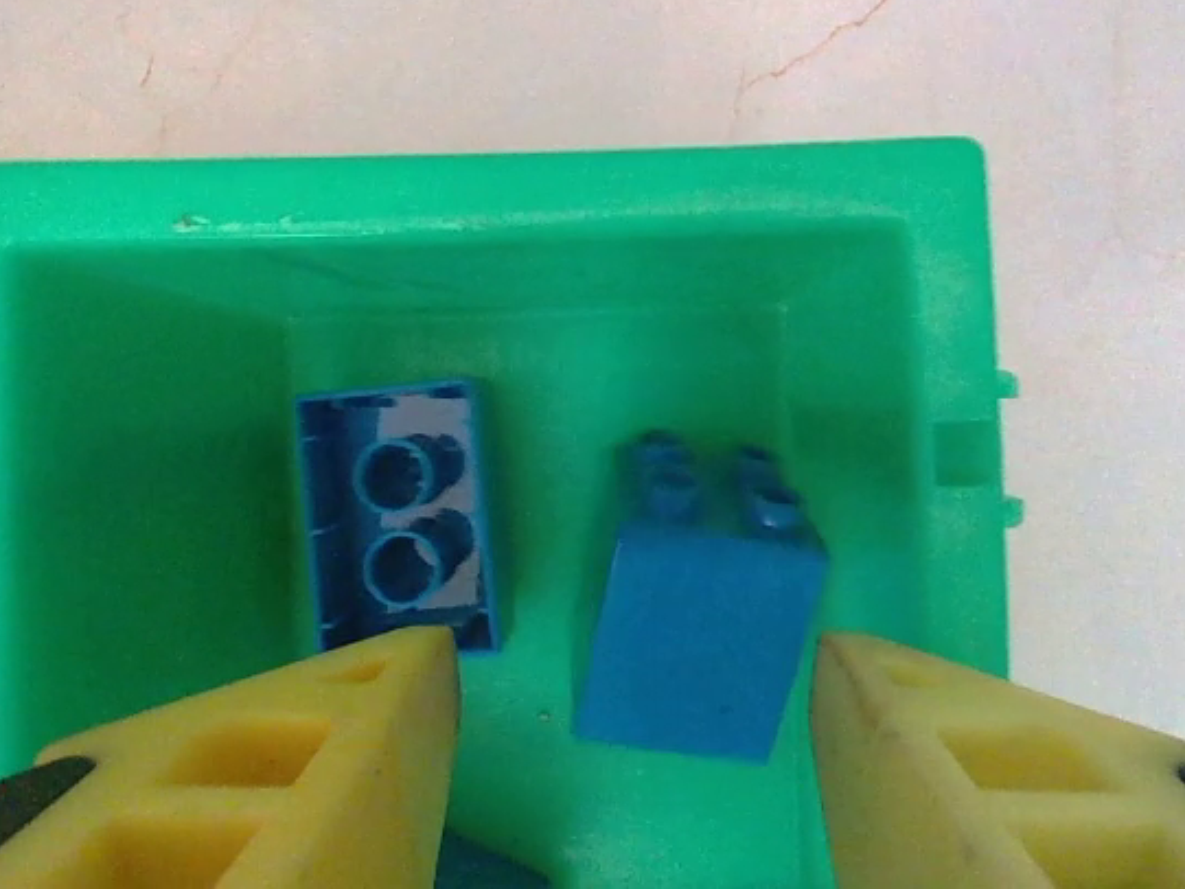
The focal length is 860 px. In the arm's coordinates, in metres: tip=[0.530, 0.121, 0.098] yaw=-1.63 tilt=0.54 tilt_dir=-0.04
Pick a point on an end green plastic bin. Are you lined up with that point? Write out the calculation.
End green plastic bin: pixel (134, 318)
Where the gripper would land: (638, 604)
Offset right in the picture ≈ -0.069 m
Offset up in the picture ≈ 0.040 m
Picture right, in the arm's axes = (cos(yaw), sin(yaw)) = (cos(-1.63), sin(-1.63)) = (-0.059, -0.998)
Picture up, in the arm's axes = (-sin(yaw), cos(yaw)) = (0.998, -0.059)
Move = offset right × picture right + offset up × picture up = -0.069 × (-0.059, -0.998) + 0.040 × (0.998, -0.059) = (0.044, 0.067) m
Target = tip + move = (0.530, 0.121) + (0.044, 0.067) = (0.574, 0.188) m
Length of the move = √(0.044² + 0.067²) = 0.080 m
Lined up (within 0.02 m)? 0.080 ≥ 0.02, so no
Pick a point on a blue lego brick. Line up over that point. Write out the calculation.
Blue lego brick: pixel (712, 587)
Where the gripper would land: (638, 604)
Offset right in the picture ≈ 0.012 m
Offset up in the picture ≈ 0.003 m
Picture right, in the arm's axes = (cos(yaw), sin(yaw)) = (cos(-1.63), sin(-1.63)) = (-0.059, -0.998)
Picture up, in the arm's axes = (-sin(yaw), cos(yaw)) = (0.998, -0.059)
Move = offset right × picture right + offset up × picture up = 0.012 × (-0.059, -0.998) + 0.003 × (0.998, -0.059) = (0.002, -0.012) m
Target = tip + move = (0.530, 0.121) + (0.002, -0.012) = (0.532, 0.109) m
Length of the move = √(0.002² + (-0.012)²) = 0.012 m
Lined up already (within 0.02 m)? 0.012 < 0.02, so yes
